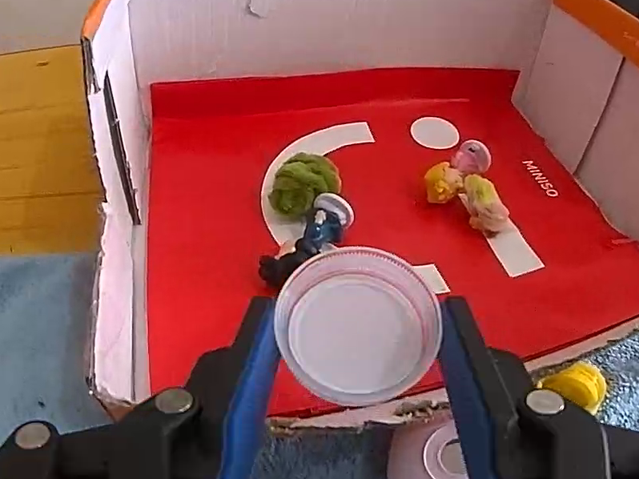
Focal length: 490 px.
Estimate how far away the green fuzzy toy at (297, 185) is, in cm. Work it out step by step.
Actual size ≈ 3.6 cm
Opposite edges: (270, 203), (332, 163)
Size in the image = √((332 − 270)² + (203 − 163)²) = 74 px
Depth = focal length × actual size / size in the image = 490 × 3.6 / 74 = 23.8 cm
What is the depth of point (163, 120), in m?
0.286
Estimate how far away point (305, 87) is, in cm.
30.5
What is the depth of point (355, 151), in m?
0.295
